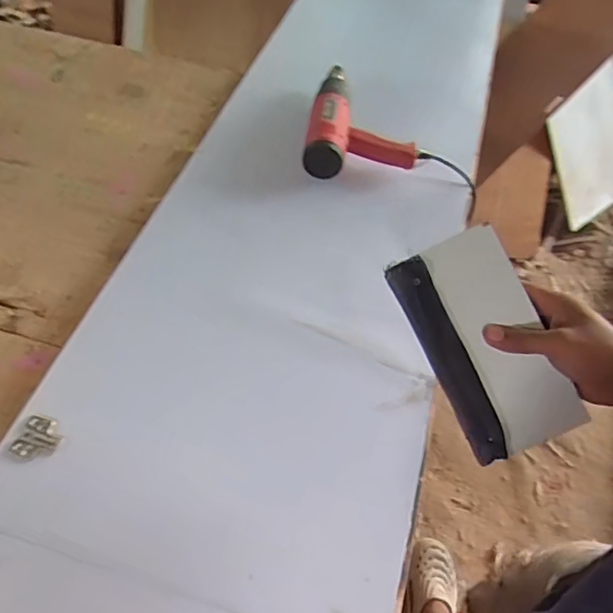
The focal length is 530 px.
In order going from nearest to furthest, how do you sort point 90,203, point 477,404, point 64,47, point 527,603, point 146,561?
1. point 477,404
2. point 146,561
3. point 527,603
4. point 90,203
5. point 64,47

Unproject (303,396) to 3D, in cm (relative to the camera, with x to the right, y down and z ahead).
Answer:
(-0.4, 11.3, 67.2)

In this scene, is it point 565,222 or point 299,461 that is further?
point 565,222

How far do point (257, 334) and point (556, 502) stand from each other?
1249 millimetres

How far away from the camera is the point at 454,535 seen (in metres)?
1.462

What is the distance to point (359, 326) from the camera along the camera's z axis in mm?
745

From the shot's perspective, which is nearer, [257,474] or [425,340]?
[425,340]

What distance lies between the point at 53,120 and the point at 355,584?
3.209 ft

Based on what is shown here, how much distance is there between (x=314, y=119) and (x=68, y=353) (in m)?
0.539

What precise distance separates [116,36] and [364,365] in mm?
2359

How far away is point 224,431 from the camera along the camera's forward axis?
0.658 m

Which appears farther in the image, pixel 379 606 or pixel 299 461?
pixel 299 461

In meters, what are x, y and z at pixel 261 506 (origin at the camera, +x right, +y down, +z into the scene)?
(-0.052, 0.229, 0.609)

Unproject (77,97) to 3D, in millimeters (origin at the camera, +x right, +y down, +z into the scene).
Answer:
(-468, -427, 1091)

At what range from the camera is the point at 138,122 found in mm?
1052

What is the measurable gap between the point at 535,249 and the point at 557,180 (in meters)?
0.283

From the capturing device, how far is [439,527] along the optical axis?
1.466 meters

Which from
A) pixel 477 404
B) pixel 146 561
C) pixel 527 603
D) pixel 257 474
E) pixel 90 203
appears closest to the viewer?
pixel 477 404

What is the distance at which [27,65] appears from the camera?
1.167 meters

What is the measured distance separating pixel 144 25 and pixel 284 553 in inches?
89.86

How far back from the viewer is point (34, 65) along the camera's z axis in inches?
45.73

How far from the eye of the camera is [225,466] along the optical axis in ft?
2.064

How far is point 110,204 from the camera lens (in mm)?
887
